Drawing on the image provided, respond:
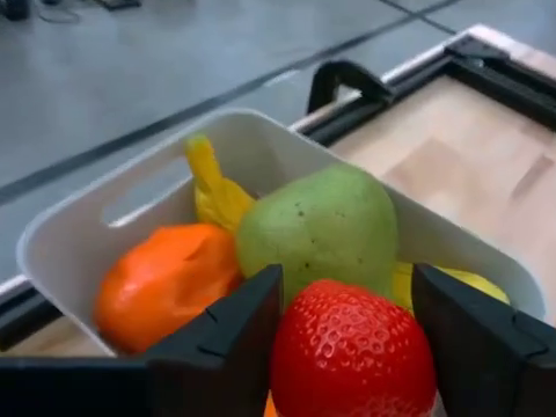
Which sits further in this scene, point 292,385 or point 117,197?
point 117,197

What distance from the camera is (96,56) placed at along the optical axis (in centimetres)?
203.3

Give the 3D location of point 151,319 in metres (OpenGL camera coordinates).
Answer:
(-0.052, -0.046, -0.162)

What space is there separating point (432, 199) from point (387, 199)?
158 millimetres

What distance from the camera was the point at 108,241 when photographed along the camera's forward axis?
19.2 cm

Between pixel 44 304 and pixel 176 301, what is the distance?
0.320 ft

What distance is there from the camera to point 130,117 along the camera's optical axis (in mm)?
1731

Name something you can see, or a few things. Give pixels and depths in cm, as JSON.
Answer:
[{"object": "green pear", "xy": [319, 226], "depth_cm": 14.4}, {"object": "white bin", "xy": [71, 236], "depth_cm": 17.6}, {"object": "red strawberry", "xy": [350, 349], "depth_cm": 7.7}, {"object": "orange fruit", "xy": [163, 278], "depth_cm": 16.8}]

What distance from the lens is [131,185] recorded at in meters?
0.194

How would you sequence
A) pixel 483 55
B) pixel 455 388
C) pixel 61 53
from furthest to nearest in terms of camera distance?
pixel 61 53, pixel 483 55, pixel 455 388

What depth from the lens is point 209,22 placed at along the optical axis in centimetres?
235.0

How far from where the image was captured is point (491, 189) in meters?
0.307

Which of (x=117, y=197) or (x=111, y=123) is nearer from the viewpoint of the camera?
(x=117, y=197)

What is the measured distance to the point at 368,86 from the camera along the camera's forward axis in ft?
1.140

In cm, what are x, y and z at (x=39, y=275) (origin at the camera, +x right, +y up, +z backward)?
(-9.5, -2.7, -15.9)

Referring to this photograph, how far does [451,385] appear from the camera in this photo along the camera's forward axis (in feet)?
0.258

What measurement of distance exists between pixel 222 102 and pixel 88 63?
0.742m

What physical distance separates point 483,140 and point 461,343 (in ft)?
1.103
